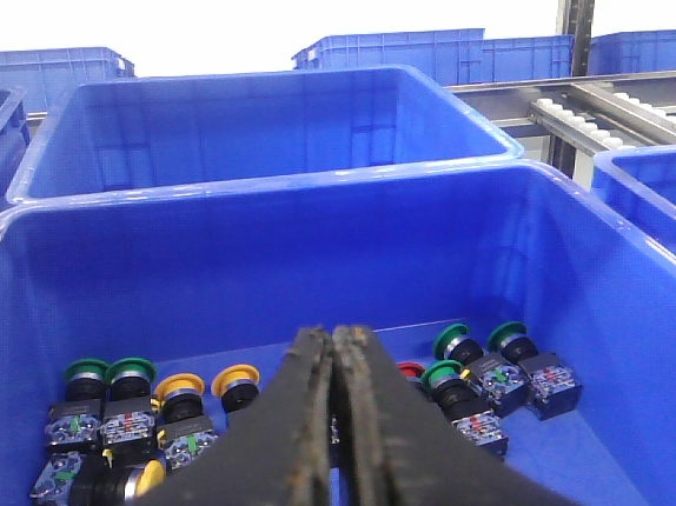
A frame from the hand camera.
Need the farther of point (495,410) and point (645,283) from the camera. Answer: Point (495,410)
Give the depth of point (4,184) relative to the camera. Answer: Around 51.6 centimeters
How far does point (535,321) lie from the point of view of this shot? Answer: Around 50.8 centimeters
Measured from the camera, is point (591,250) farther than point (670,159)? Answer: No
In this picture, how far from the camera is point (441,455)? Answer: Around 7.2 centimeters
